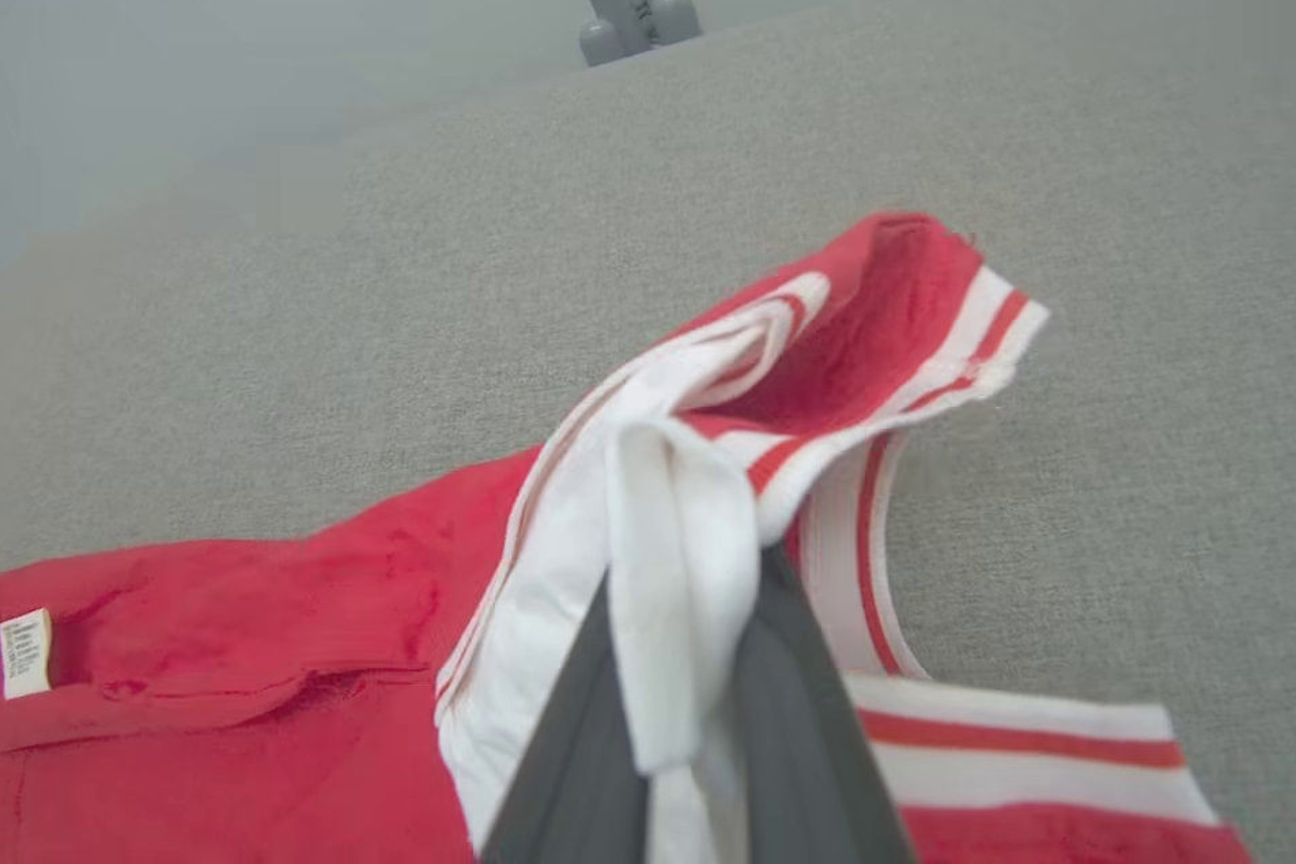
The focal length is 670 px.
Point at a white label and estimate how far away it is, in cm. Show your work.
Position in the image: (22, 634)
Opposite edges: (23, 615), (29, 693)
Apparent size = sqrt((29 - 23)^2 + (693 - 615)^2) = 78 px
Real size ≈ 2.9 cm
Depth = focal length * real size / apparent size = 670 * 2.9 / 78 = 24.9 cm
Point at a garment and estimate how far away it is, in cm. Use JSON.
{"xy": [229, 739], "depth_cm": 21.9}
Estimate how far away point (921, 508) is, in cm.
20.0
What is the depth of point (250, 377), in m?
0.312
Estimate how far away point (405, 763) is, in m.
0.195
